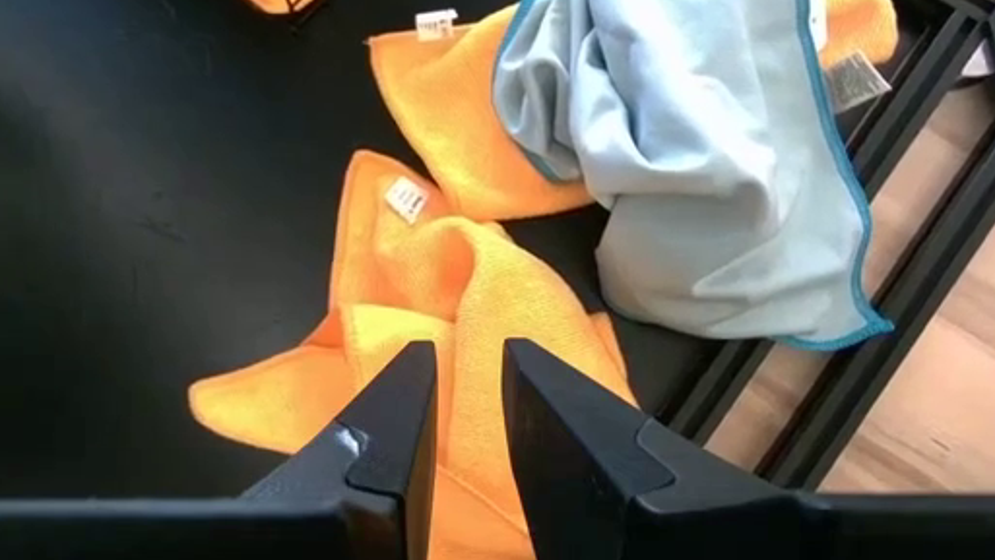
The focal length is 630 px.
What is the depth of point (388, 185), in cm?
34.8
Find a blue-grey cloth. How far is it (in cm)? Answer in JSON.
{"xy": [656, 88], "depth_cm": 26.7}
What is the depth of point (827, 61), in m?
0.324
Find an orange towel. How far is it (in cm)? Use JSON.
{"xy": [860, 4], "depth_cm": 32.5}
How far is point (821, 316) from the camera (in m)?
0.315
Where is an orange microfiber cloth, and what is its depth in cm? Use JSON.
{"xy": [433, 74], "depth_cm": 34.7}
